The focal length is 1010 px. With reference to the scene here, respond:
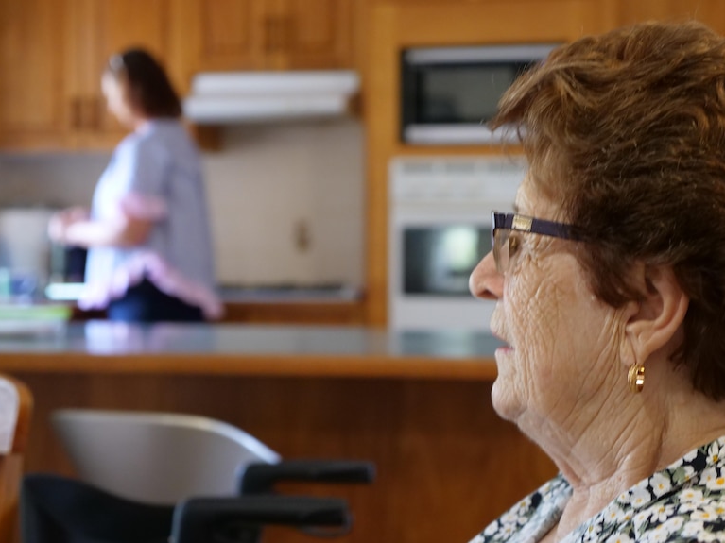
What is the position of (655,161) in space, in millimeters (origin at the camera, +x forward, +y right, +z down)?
(738, 215, -80)

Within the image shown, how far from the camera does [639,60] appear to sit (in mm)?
775

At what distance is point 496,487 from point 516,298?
1.07 meters

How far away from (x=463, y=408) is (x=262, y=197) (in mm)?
2562

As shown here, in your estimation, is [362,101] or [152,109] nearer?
[152,109]

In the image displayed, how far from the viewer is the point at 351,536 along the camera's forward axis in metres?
1.93

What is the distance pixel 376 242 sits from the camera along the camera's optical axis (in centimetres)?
355

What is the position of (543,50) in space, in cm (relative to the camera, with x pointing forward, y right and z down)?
(341, 61, -75)

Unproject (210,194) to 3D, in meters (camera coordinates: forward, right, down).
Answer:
(4.34, -0.65, -0.33)

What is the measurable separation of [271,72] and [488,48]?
2.85 feet

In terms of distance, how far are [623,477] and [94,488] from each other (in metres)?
1.06

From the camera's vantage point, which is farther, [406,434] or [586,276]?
[406,434]

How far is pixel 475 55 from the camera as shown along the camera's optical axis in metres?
3.46

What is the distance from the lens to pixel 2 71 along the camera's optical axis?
13.6ft

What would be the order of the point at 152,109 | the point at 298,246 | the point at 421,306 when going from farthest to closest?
the point at 298,246 > the point at 421,306 > the point at 152,109

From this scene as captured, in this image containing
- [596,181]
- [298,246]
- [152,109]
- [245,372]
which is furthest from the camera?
[298,246]

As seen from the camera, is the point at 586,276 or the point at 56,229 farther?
the point at 56,229

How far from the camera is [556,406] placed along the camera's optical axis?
0.84 m

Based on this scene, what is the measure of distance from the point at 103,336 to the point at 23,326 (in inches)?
6.8

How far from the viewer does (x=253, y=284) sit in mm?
4199

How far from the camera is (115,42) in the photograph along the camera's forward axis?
4.00 m

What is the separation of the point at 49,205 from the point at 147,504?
305 centimetres

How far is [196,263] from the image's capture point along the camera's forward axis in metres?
3.07
